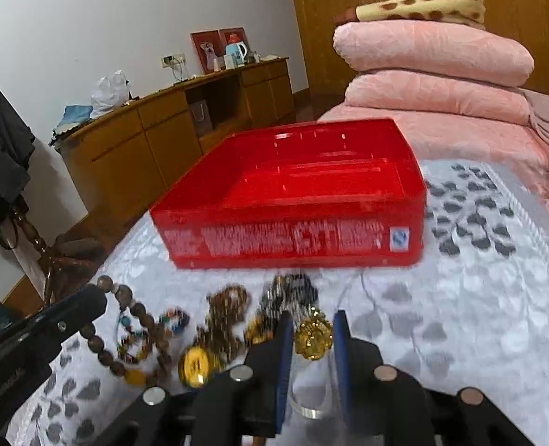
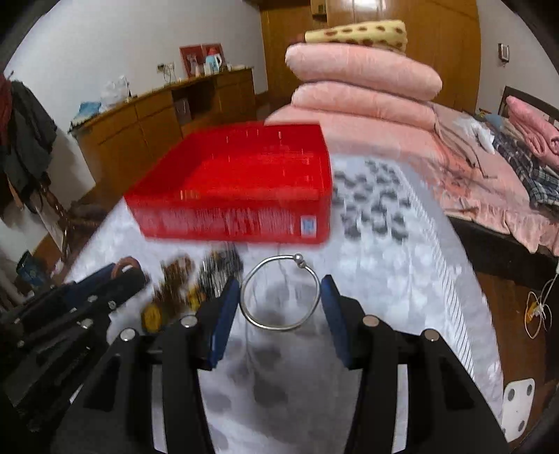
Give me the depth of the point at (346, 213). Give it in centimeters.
25.9 centimetres
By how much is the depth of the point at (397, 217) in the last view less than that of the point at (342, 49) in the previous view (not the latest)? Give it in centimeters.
54.8 centimetres
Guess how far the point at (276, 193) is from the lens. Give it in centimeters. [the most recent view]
18.4 centimetres
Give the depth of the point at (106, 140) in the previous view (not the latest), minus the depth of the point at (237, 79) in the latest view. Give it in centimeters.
-71.6 centimetres
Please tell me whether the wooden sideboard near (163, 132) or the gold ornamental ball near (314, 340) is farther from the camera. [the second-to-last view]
The wooden sideboard
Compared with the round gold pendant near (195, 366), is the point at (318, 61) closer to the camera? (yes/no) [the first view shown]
No
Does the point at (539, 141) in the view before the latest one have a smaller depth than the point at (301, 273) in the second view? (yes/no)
No
